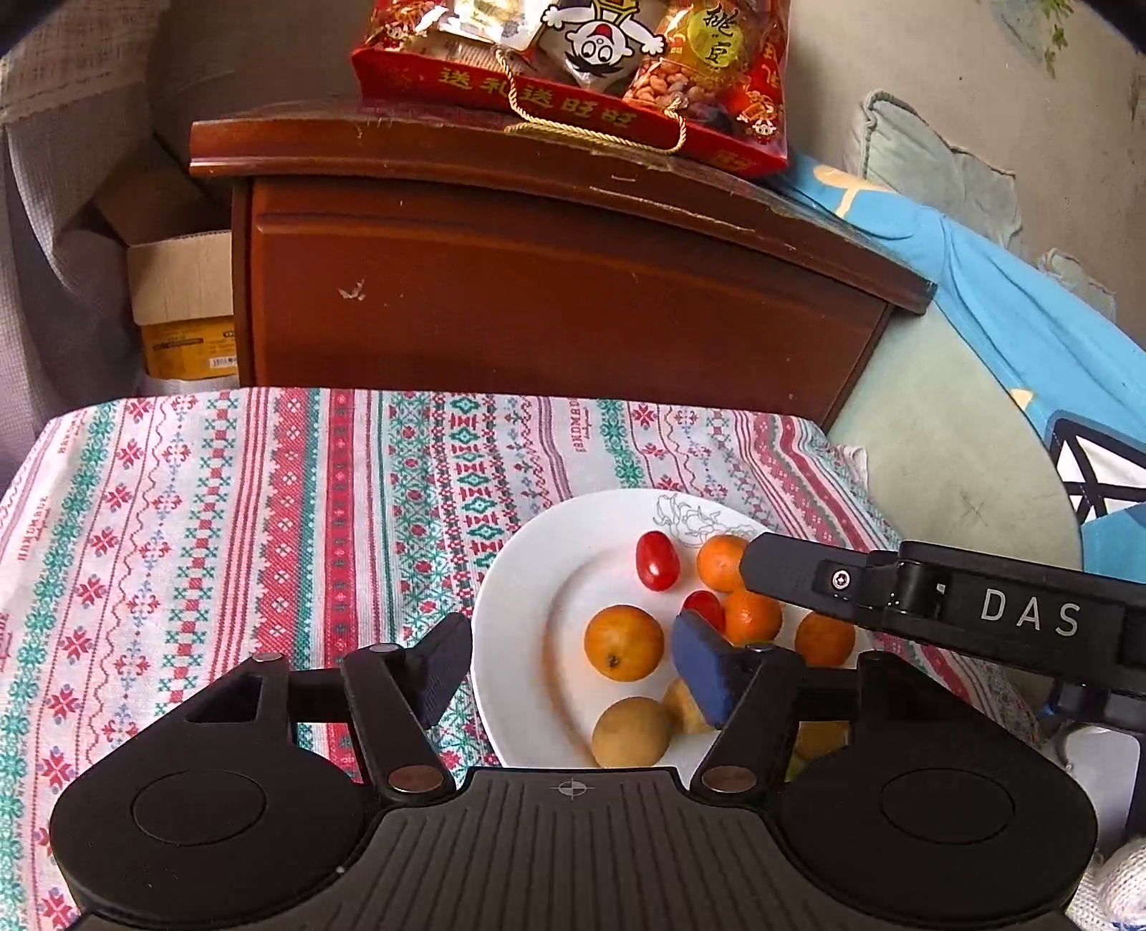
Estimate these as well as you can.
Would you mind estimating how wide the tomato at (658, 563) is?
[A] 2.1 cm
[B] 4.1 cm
[A] 2.1 cm
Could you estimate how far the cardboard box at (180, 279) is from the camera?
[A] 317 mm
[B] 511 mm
[A] 317 mm
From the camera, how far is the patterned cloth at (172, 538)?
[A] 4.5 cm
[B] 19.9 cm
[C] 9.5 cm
[B] 19.9 cm
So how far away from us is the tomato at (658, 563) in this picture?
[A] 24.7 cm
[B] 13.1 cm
[A] 24.7 cm
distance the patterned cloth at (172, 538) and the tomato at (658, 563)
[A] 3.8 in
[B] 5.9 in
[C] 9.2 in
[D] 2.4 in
[C] 9.2 in
